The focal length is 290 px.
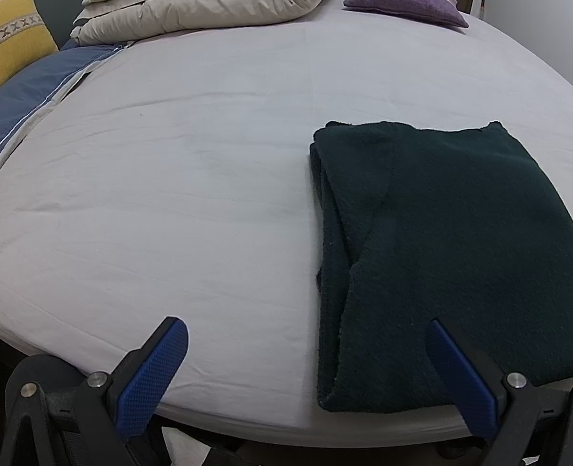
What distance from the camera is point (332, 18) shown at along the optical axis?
0.645 metres

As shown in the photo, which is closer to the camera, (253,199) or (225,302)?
(225,302)

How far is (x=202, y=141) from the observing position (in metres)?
0.308

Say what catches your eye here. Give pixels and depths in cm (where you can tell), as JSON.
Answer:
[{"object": "purple cushion", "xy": [406, 1], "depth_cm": 64.6}, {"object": "blue pillow", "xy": [16, 119]}, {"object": "yellow cushion", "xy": [3, 36]}]

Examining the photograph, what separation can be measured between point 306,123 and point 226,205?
0.476 feet

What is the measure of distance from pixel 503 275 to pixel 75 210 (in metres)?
0.400

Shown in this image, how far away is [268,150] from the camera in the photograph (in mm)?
290

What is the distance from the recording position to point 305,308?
0.628ft

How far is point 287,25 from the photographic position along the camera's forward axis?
23.65 inches

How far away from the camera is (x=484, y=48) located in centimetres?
55.3

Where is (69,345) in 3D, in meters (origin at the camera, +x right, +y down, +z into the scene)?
(-0.179, 0.090, 0.175)

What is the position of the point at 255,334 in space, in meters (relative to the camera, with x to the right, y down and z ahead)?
(-0.021, 0.067, 0.182)

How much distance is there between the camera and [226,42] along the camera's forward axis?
54.6 centimetres

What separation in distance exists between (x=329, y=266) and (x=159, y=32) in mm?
898

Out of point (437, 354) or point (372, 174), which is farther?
point (372, 174)

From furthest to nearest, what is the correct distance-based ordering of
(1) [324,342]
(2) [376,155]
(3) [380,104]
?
(3) [380,104]
(2) [376,155]
(1) [324,342]

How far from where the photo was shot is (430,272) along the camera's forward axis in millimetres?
168

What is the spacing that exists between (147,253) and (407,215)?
20.5 centimetres
